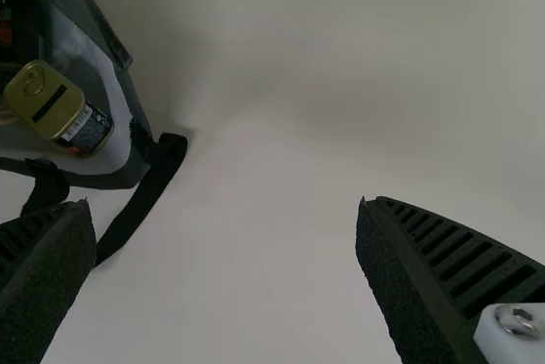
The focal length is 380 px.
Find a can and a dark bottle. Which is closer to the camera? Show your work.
Can: pixel (54, 107), depth ≈ 34.9 cm
Dark bottle: pixel (4, 14), depth ≈ 38.8 cm
Compare the depths: 34.9 < 38.8
Closer to the camera: can
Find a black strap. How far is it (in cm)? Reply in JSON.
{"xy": [165, 155], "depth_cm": 34.9}
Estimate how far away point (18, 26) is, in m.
0.39
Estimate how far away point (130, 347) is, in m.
0.32
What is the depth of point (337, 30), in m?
0.34
